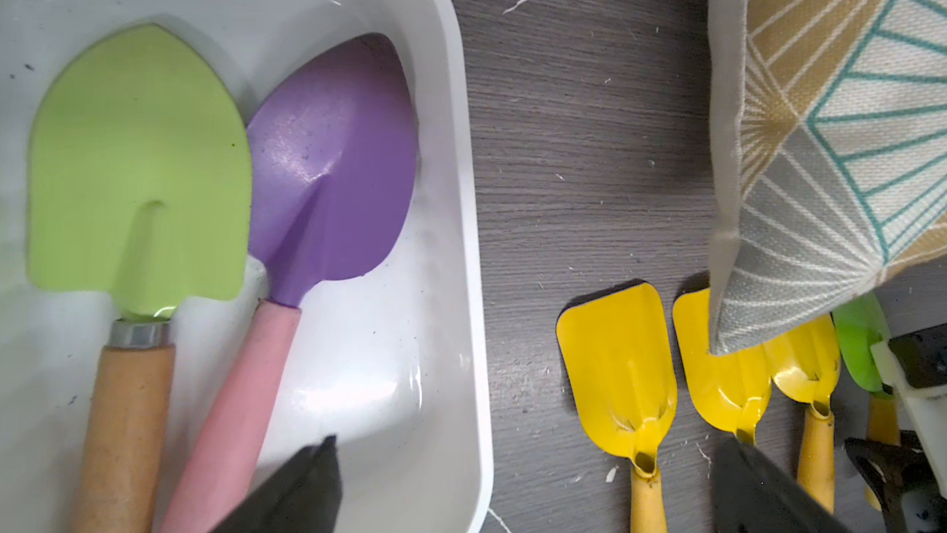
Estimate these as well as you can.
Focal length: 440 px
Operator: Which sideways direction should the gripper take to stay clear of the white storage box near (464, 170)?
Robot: right
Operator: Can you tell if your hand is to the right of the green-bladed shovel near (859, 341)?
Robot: no
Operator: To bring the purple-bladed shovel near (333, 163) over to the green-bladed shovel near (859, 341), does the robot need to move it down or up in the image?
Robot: down
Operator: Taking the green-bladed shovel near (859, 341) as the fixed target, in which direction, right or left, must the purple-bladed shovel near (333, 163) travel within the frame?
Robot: right
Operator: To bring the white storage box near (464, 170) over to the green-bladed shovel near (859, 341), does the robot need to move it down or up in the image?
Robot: down
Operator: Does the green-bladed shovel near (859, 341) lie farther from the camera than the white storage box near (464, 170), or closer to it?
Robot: farther
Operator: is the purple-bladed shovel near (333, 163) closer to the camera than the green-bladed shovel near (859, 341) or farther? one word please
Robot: closer
